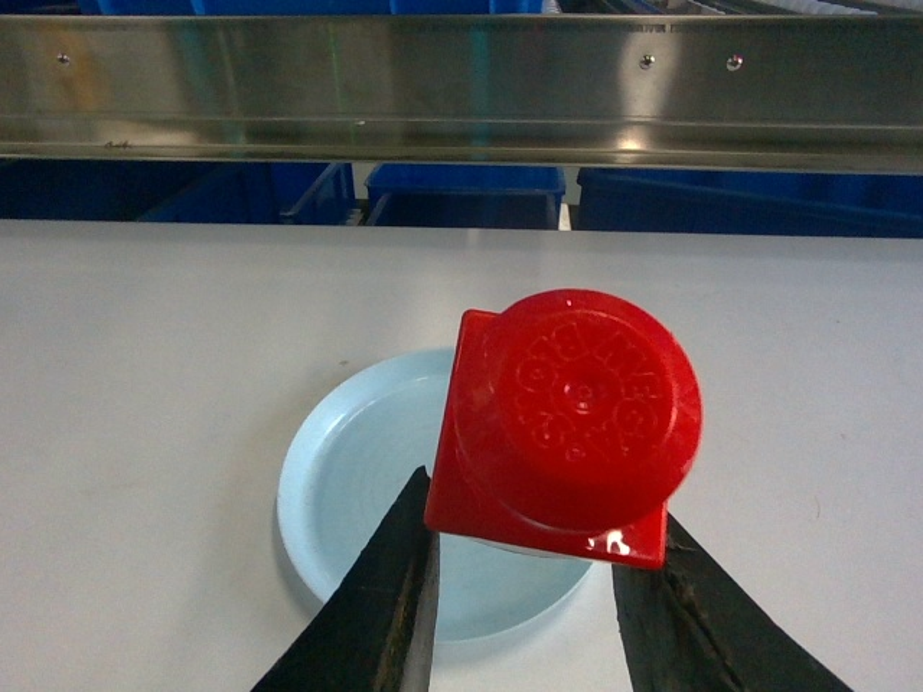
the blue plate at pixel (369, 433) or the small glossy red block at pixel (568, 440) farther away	The blue plate
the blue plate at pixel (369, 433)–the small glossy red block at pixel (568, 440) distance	0.298 meters
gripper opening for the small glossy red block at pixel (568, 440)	0.033 meters
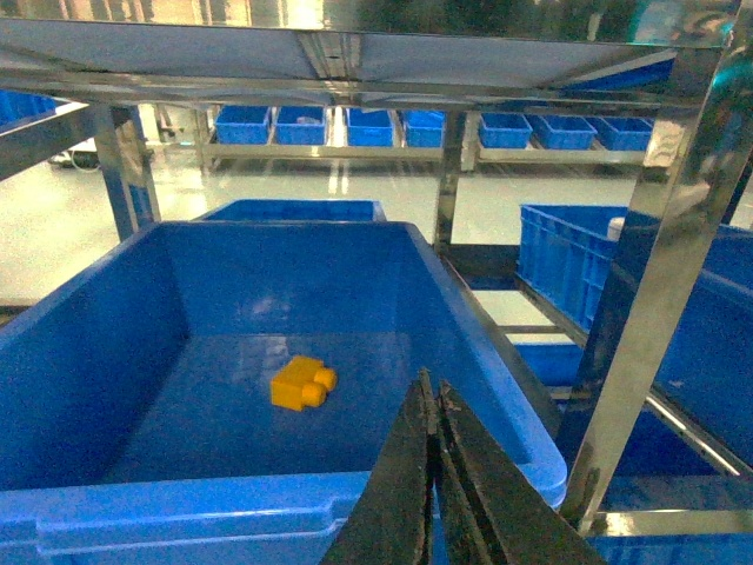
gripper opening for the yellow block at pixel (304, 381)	0.070 meters
